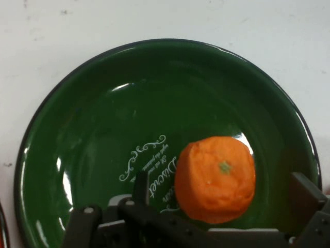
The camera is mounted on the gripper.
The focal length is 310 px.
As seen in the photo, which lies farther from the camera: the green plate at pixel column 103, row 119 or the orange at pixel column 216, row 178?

Of the green plate at pixel column 103, row 119 and the orange at pixel column 216, row 178, the one sitting further away is the green plate.

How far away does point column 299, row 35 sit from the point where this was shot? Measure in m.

Point column 299, row 35 is at a depth of 0.307 m.

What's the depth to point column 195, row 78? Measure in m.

From where the picture was taken, point column 195, row 78 is about 0.279 m away.

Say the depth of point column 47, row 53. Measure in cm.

Relative to the camera, point column 47, row 53 sits at a depth of 30.2 cm.

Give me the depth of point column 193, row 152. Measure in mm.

The camera sees point column 193, row 152 at a depth of 228 mm.

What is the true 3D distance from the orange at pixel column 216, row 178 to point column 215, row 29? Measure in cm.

The actual distance between the orange at pixel column 216, row 178 and point column 215, row 29 is close to 16.1 cm.

